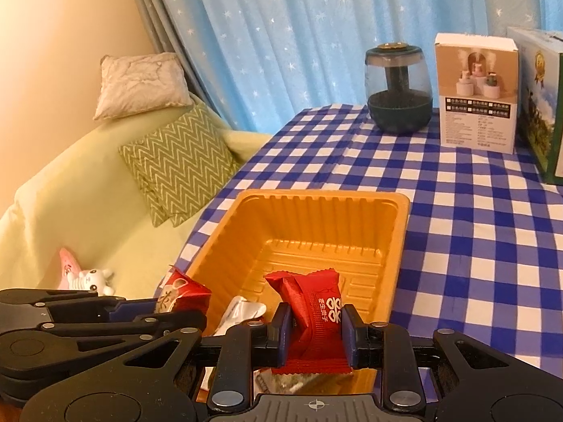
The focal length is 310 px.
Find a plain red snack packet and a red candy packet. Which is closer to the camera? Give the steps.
Plain red snack packet: pixel (313, 295), depth ≈ 14.2 cm
Red candy packet: pixel (180, 293), depth ≈ 18.7 cm
Comparison: 14.2 < 18.7
Closer: plain red snack packet
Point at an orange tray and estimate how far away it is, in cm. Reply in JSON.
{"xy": [295, 231], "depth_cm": 38.7}
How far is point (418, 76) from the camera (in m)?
0.470
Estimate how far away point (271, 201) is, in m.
0.374
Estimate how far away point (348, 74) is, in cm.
84.0
